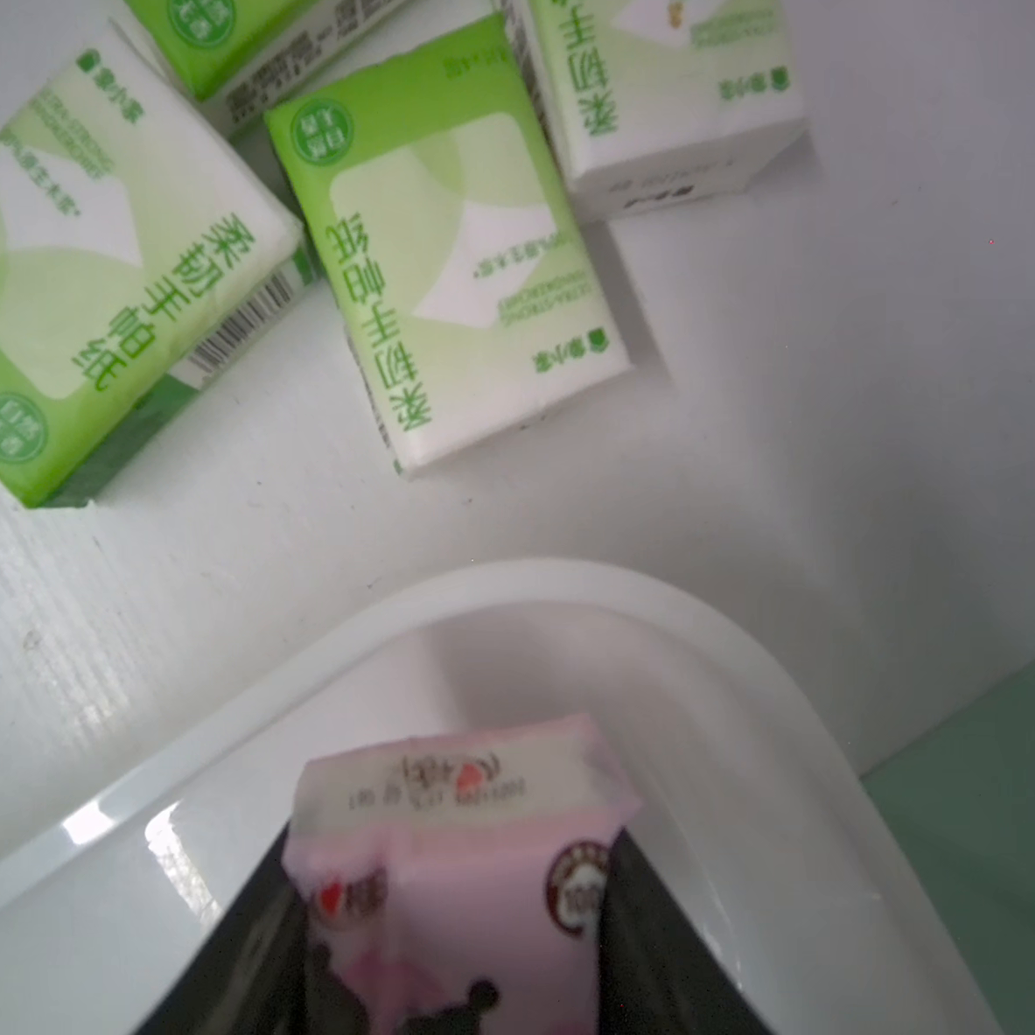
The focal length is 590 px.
The green-white pack located at x=412, y=150 is approximately 0.05 metres in width.
